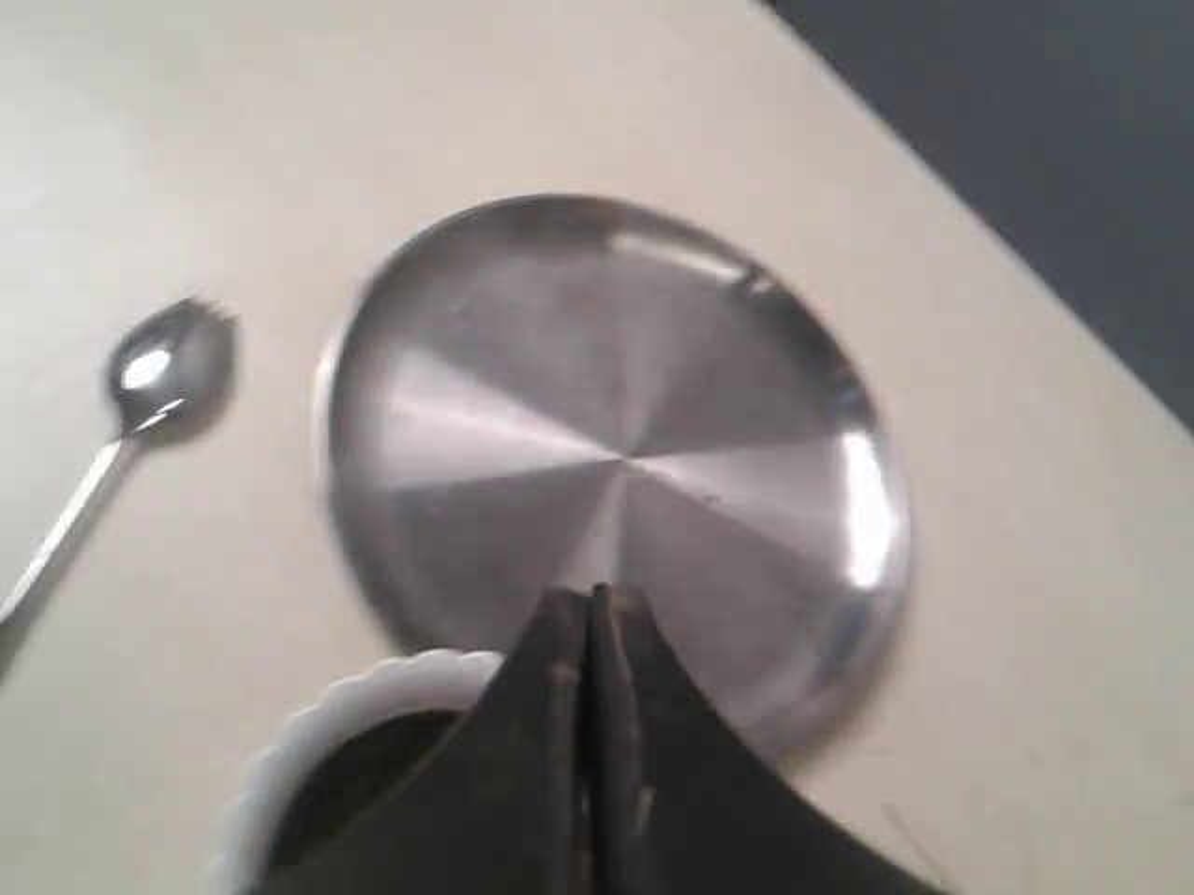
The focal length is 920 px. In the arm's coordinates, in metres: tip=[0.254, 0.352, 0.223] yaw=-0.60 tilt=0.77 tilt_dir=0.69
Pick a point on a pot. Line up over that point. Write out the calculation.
Pot: pixel (357, 718)
Where the gripper would land: (424, 720)
Error right in the image ≈ -0.021 m
Error up in the image ≈ 0.000 m
Image right, in the arm's axes = (cos(yaw), sin(yaw)) = (cos(-0.60), sin(-0.60)) = (0.825, -0.565)
Image up, in the arm's axes = (-sin(yaw), cos(yaw)) = (0.565, 0.825)
Move = error right × image right + error up × image up = -0.021 × (0.825, -0.565) + 0.000 × (0.565, 0.825) = (-0.017, 0.012) m
Goal = tip + move = (0.254, 0.352) + (-0.017, 0.012) = (0.237, 0.364) m
Length of the move = √((-0.017)² + 0.012²) = 0.021 m
Lined up before moving (within 0.02 m)? 0.021 ≥ 0.02, so no
